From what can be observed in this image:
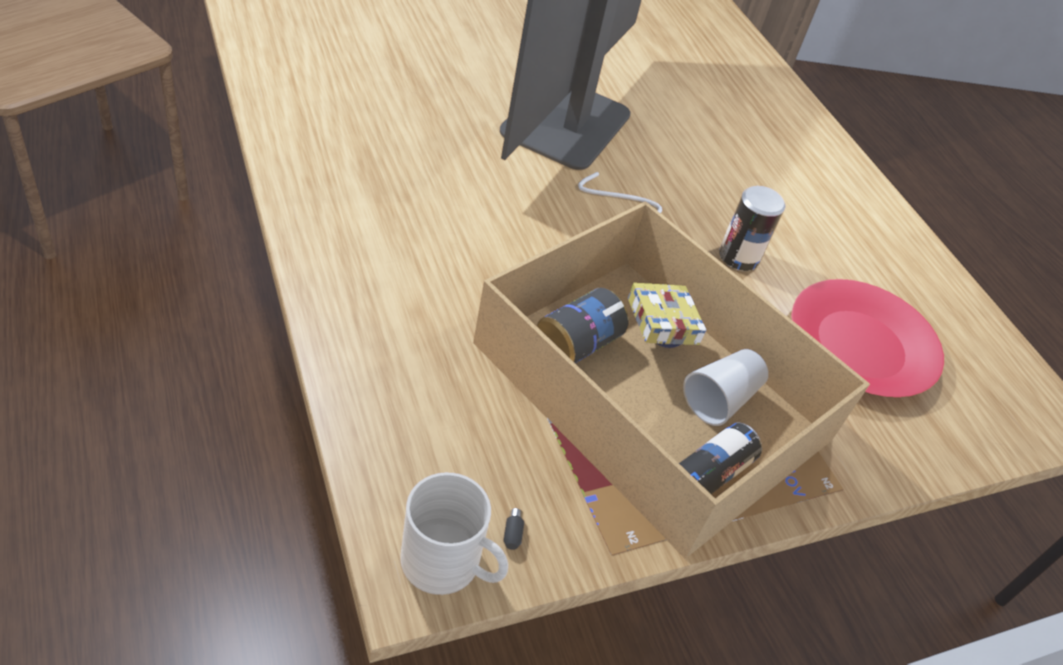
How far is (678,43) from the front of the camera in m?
1.91

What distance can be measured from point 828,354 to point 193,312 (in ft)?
5.48

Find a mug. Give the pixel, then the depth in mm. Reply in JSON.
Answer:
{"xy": [448, 521], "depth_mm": 1092}

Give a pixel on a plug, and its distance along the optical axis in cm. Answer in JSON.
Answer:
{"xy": [514, 529], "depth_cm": 108.8}

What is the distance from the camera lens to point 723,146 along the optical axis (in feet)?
5.57

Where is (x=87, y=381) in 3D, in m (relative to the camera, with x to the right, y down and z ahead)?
(-1.012, 0.111, 2.179)

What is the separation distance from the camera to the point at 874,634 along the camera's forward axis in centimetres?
206.9

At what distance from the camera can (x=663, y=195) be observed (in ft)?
5.17

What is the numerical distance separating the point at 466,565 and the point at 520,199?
2.226 feet

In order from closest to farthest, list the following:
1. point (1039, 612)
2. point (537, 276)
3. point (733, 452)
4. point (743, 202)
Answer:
point (733, 452) < point (537, 276) < point (743, 202) < point (1039, 612)

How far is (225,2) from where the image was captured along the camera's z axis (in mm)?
1749

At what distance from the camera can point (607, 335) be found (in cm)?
127.3

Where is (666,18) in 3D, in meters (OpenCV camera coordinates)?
(0.278, -0.646, 1.969)

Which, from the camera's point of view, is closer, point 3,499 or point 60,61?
point 3,499

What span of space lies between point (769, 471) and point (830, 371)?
187 mm

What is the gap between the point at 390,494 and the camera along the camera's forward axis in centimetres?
111.7

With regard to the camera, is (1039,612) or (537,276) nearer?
(537,276)

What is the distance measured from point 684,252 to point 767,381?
21.3cm

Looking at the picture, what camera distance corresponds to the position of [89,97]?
2846 mm
